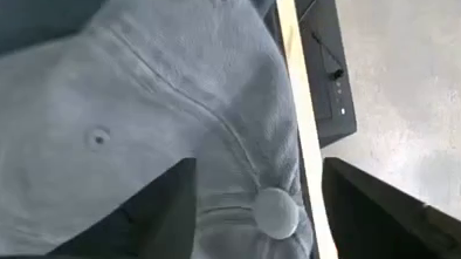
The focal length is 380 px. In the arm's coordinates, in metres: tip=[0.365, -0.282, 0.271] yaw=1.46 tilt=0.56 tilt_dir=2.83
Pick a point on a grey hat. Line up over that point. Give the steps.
Grey hat: at (275, 211)
Spot straight below the gripper: (255, 171)
Offset right in the image ≈ 0.006 m
Offset up in the image ≈ -0.012 m
Image right, in the arm's axes = (cos(yaw), sin(yaw)) = (cos(1.46), sin(1.46)) = (0.111, 0.994)
Image up, in the arm's axes = (-sin(yaw), cos(yaw)) = (-0.994, 0.111)
Move = offset right × image right + offset up × image up = 0.006 × (0.111, 0.994) + (-0.012) × (-0.994, 0.111) = (0.013, 0.005) m
Target = tip + move = (0.365, -0.282) + (0.013, 0.005) = (0.378, -0.277) m
Distance to move = √(0.013² + 0.005²) = 0.014 m
Lined up already (within 0.02 m)? 0.014 < 0.02, so yes
